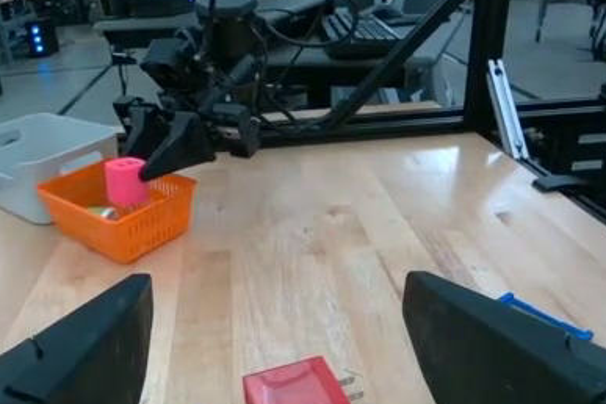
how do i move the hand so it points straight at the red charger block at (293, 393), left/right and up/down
Relative to where the gripper currently aims, the red charger block at (293, 393) lies 3 cm to the right and 16 cm down.
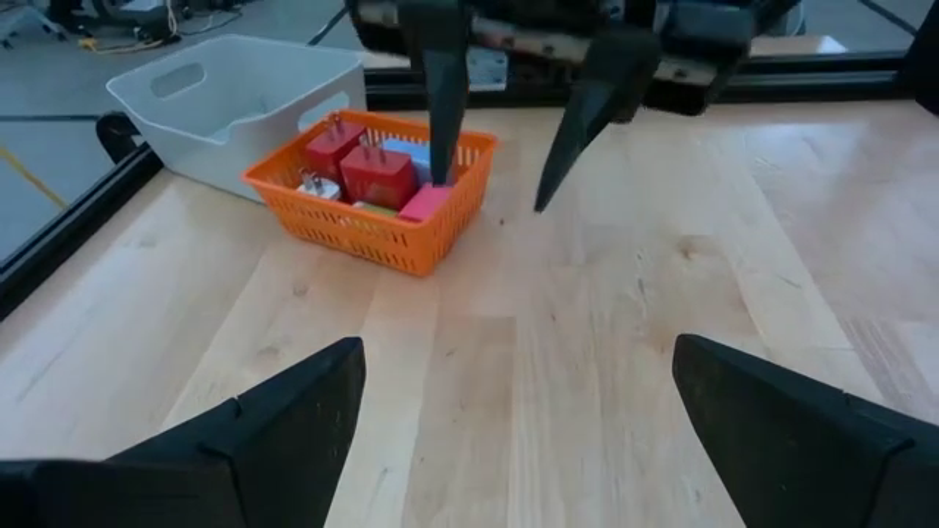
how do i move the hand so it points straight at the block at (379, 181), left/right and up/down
Relative to where the gripper currently aims, the block at (379, 181) lies 8 cm to the left and 0 cm up.
